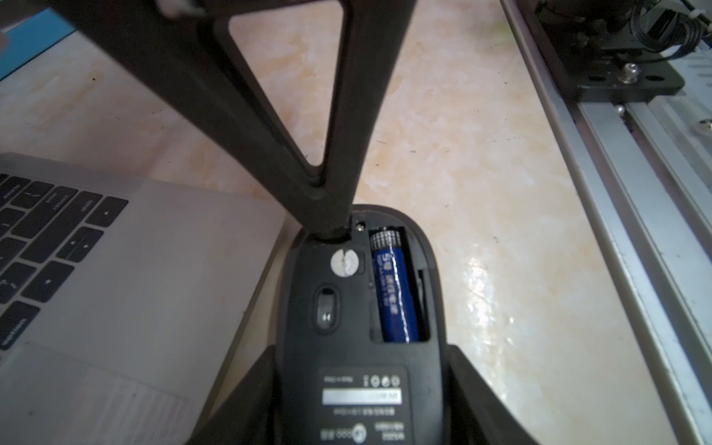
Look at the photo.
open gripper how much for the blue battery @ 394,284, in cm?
1.1 cm
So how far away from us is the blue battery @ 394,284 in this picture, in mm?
85 mm
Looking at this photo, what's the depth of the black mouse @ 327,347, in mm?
76 mm
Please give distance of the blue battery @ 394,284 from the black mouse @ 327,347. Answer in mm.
28 mm
